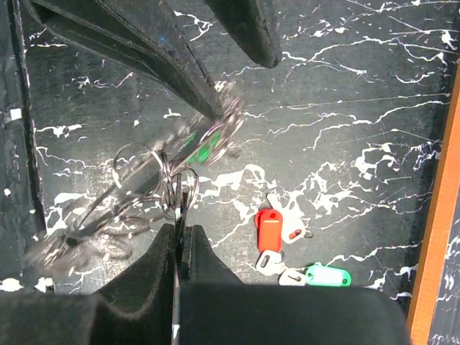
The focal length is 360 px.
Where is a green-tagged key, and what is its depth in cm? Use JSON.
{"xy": [325, 276], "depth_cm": 35.8}
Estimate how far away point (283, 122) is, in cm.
35.3
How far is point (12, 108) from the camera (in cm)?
34.1
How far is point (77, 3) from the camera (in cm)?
11.9
